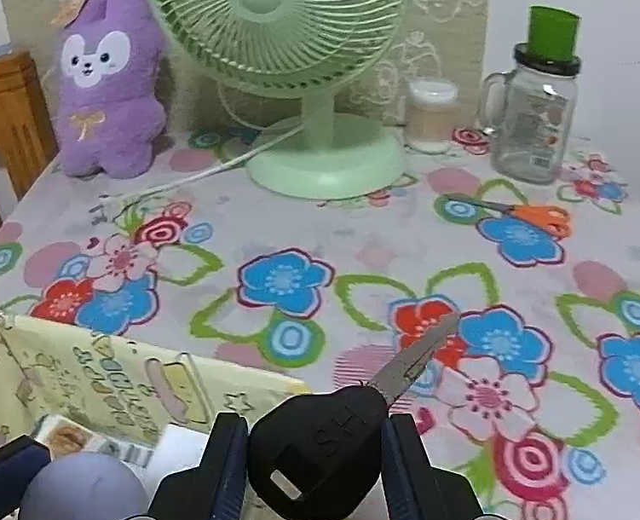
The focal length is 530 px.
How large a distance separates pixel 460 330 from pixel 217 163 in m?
0.338

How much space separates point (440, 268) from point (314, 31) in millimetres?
214

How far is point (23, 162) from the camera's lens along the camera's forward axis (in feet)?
2.002

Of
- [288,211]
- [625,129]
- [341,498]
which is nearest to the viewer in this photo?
[341,498]

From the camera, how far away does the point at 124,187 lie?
1.777 feet

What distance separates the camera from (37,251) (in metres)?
0.457

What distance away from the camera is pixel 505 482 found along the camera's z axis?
273mm

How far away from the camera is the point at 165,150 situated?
604 millimetres

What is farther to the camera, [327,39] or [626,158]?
[626,158]

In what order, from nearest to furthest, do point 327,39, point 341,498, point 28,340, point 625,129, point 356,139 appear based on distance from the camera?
1. point 341,498
2. point 28,340
3. point 327,39
4. point 356,139
5. point 625,129

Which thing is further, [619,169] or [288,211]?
[619,169]

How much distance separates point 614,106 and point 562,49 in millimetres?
240

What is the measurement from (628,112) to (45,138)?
0.789 m

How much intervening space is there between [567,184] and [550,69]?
0.462 ft

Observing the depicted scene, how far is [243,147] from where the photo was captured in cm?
60.0

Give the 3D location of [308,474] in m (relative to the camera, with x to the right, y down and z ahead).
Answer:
(-0.002, 0.048, 0.111)

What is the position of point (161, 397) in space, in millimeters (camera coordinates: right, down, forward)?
(-78, 67, 243)

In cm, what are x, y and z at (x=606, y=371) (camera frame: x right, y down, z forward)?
(20.8, 7.7, 33.3)

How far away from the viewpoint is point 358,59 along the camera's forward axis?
40.2cm

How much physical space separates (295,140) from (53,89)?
33.7 centimetres

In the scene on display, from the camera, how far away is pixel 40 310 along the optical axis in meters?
0.393

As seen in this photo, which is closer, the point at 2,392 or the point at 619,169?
the point at 2,392

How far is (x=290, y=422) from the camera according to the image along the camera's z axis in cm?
11.8
